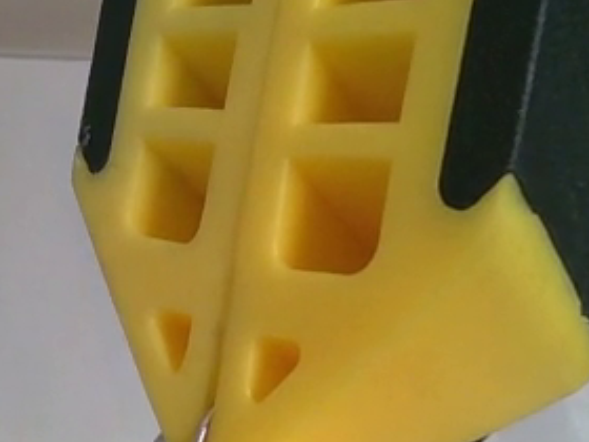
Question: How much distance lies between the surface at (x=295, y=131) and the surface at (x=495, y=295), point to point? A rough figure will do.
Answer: 23 mm

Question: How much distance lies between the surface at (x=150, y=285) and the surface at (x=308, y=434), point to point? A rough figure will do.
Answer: 23 mm

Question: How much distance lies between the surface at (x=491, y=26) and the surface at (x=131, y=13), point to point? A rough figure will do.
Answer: 43 mm

